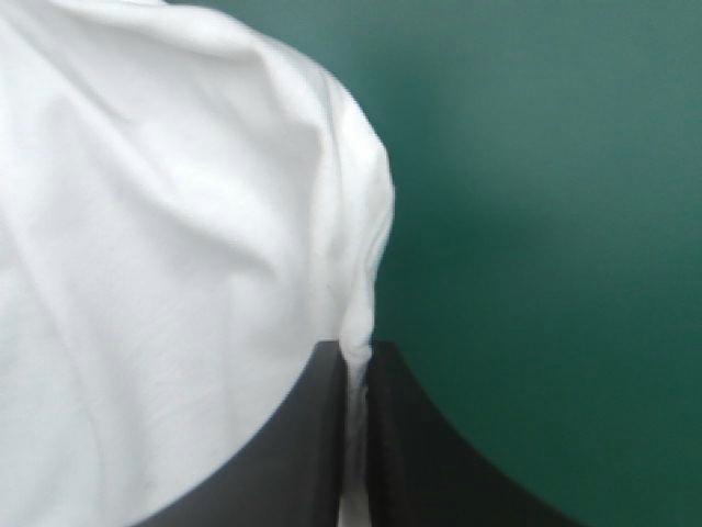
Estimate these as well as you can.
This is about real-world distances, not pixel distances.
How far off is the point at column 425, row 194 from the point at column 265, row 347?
2.7in

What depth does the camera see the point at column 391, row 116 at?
6.2in

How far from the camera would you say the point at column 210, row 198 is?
6.6in

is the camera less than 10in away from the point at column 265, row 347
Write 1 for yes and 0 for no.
1

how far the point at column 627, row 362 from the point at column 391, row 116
4.3in

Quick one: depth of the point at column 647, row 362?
6.9in

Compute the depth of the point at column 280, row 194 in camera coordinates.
6.4in

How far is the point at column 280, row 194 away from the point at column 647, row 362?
5.0in

